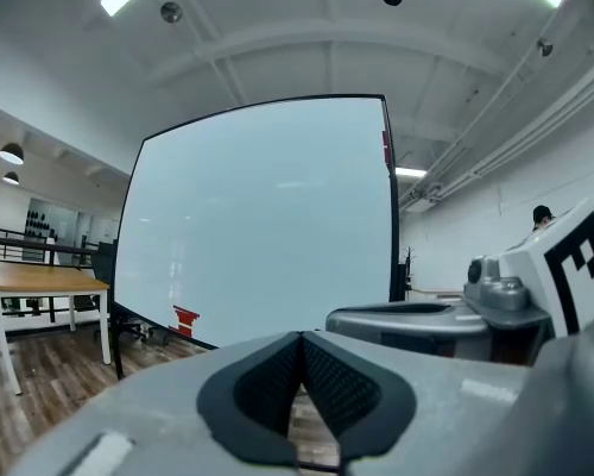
- Which is more close to camera, the point at (x=298, y=339) or the point at (x=410, y=136)?
[A] the point at (x=410, y=136) [B] the point at (x=298, y=339)
- B
- I need to know: is the point at (x=315, y=148) over 40 cm from the camera?
[A] No [B] Yes
- B
- Which one's nearer, the point at (x=387, y=113) or the point at (x=183, y=217)?
[A] the point at (x=387, y=113) [B] the point at (x=183, y=217)
- A
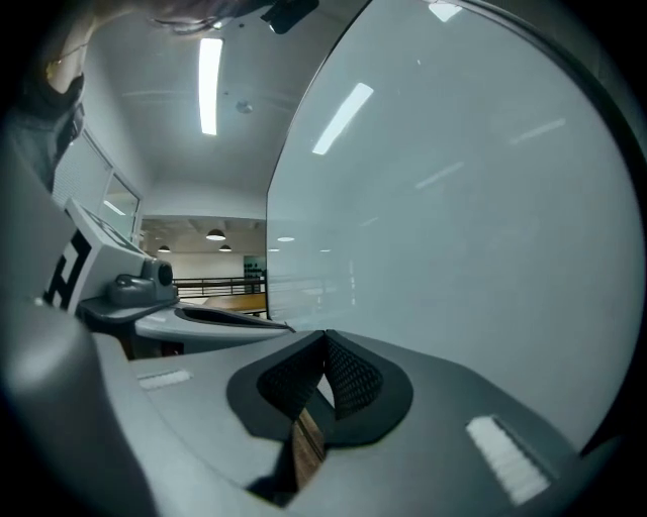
- Which is more close to camera, the point at (x=387, y=141) or the point at (x=373, y=364)?
[A] the point at (x=373, y=364) [B] the point at (x=387, y=141)
- A
- I need to know: is the point at (x=250, y=175) over 120 cm from the camera?
[A] No [B] Yes
- B
- Which one's nearer, the point at (x=456, y=292) or the point at (x=389, y=178)?
[A] the point at (x=389, y=178) [B] the point at (x=456, y=292)
- B
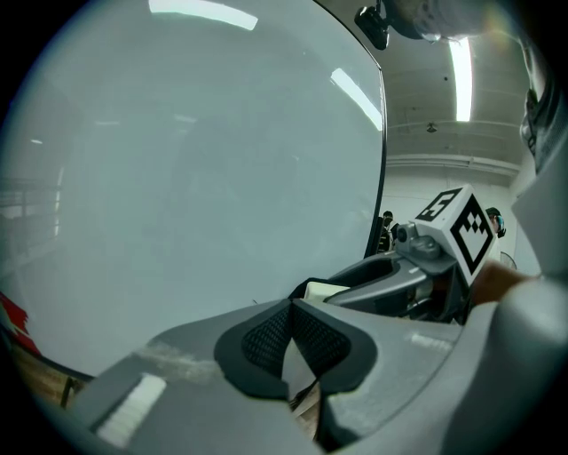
- Which is more close to camera, the point at (x=389, y=159) or the point at (x=323, y=111)?
[A] the point at (x=389, y=159) [B] the point at (x=323, y=111)
- B
- I need to know: is the point at (x=287, y=132) over 30 cm from the camera?
[A] No [B] Yes
- A
- Which one's nearer, the point at (x=307, y=183) or the point at (x=162, y=228)?
[A] the point at (x=162, y=228) [B] the point at (x=307, y=183)
- A
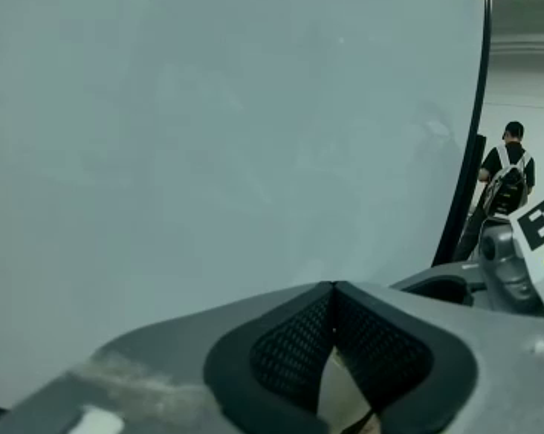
- I need to know: is the point at (x=128, y=146) over 20 cm from the camera?
[A] Yes [B] No
- B
